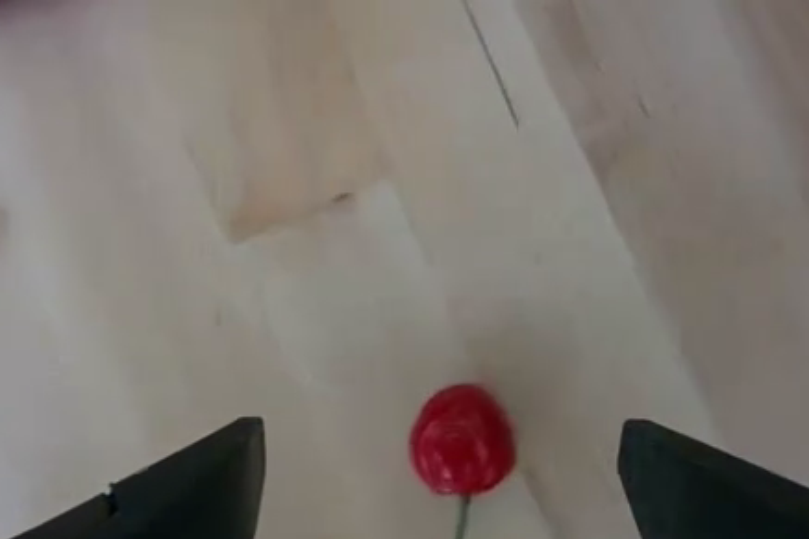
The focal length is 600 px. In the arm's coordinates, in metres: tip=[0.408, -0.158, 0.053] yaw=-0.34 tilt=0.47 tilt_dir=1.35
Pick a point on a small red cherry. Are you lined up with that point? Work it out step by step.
Small red cherry: at (460, 441)
Going straight down, the gripper lands at: (443, 438)
Gap right in the image ≈ 0.003 m
Gap up in the image ≈ -0.001 m
Image right, in the arm's axes = (cos(yaw), sin(yaw)) = (cos(-0.34), sin(-0.34)) = (0.943, -0.333)
Image up, in the arm's axes = (-sin(yaw), cos(yaw)) = (0.333, 0.943)
Move = gap right · image right + gap up · image up = 0.003 · (0.943, -0.333) + (-0.001) · (0.333, 0.943) = (0.002, -0.002) m
Goal = tip + move = (0.408, -0.158) + (0.002, -0.002) = (0.410, -0.160) m
Length of the move = √(0.002² + (-0.002)²) = 0.003 m
Lined up (within 0.02 m)? 0.003 < 0.02, so yes
